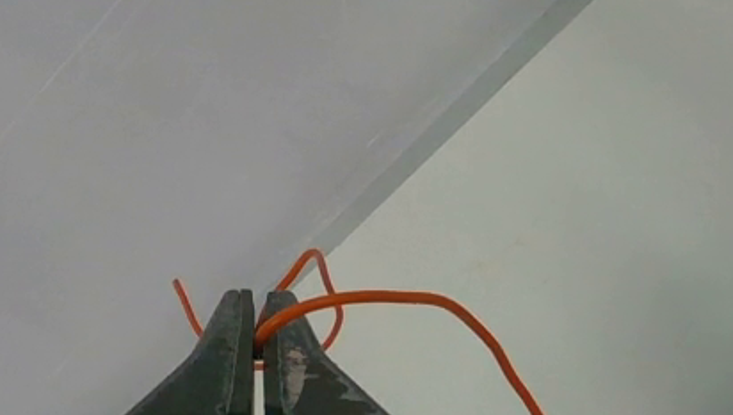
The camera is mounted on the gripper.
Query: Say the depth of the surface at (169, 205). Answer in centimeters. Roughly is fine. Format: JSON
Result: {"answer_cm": 47}
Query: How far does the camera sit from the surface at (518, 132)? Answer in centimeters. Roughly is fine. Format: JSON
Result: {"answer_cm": 51}
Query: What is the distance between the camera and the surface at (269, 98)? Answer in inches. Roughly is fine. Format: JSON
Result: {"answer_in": 18}
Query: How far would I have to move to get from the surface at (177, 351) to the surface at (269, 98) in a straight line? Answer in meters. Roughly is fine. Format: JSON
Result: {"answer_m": 0.22}
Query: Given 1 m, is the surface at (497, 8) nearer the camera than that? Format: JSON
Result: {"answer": true}
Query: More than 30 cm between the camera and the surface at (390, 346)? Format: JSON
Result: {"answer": true}
